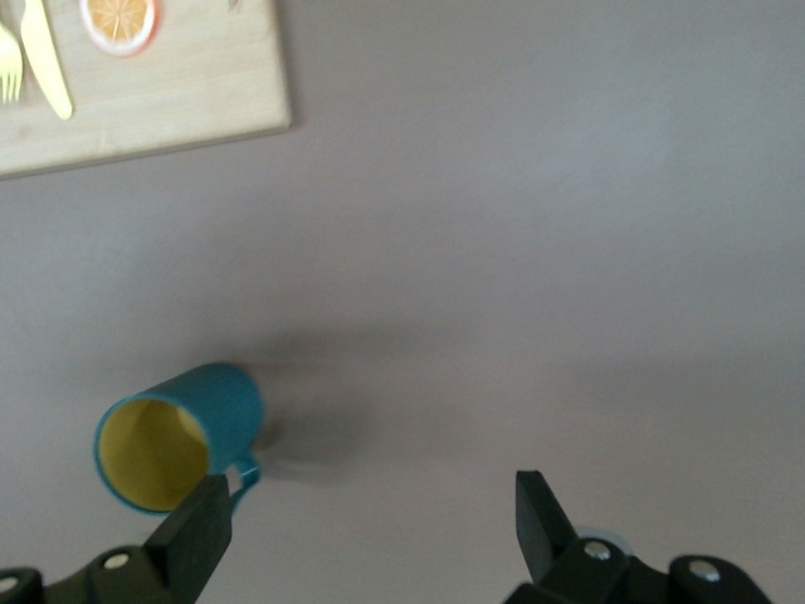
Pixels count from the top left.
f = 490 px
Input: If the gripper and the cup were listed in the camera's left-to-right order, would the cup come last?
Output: no
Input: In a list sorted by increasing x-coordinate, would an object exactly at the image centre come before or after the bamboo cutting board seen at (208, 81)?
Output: after
